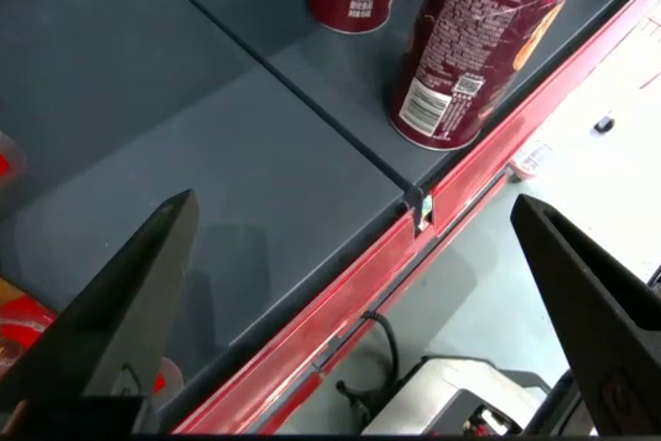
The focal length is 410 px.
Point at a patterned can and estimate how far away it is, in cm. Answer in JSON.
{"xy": [478, 31], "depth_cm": 19.6}
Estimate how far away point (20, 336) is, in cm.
15.3
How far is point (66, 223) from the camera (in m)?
0.22
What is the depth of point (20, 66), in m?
0.26
